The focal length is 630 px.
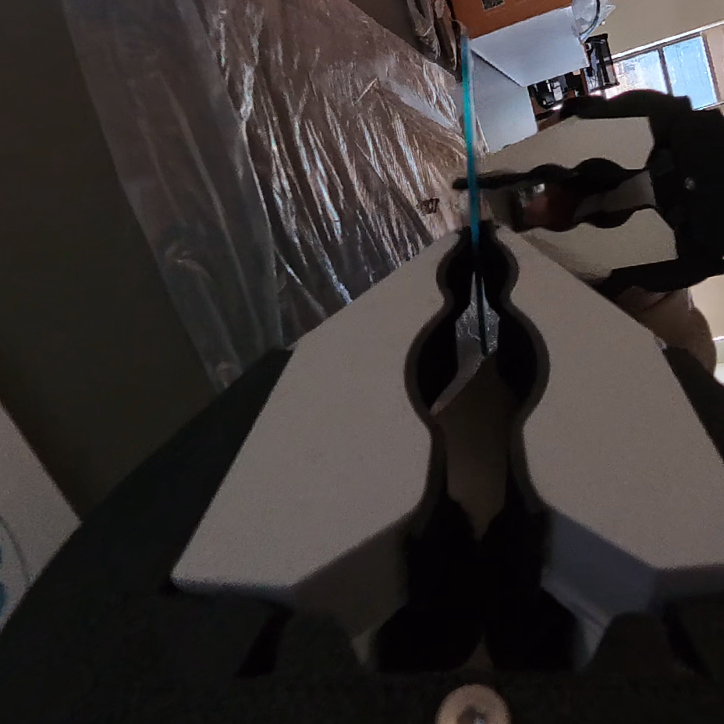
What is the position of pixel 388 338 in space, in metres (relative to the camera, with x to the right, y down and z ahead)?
(0.005, -0.004, 0.099)

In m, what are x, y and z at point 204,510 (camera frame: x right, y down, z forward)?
(-0.016, 0.016, 0.079)

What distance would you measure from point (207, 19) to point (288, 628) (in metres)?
0.150

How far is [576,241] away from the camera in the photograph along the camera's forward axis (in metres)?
0.245

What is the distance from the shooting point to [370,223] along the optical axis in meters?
0.236

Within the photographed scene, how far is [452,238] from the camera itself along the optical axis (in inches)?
4.82

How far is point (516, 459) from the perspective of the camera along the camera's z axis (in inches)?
3.08

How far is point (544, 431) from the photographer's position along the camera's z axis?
80 mm

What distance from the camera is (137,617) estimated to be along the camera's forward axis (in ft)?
0.229

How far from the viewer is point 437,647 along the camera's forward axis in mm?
215

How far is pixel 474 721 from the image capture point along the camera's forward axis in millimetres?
55

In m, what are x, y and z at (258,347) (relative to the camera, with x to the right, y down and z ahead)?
(-0.022, -0.005, 0.159)

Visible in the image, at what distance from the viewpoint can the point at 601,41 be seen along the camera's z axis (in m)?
4.276
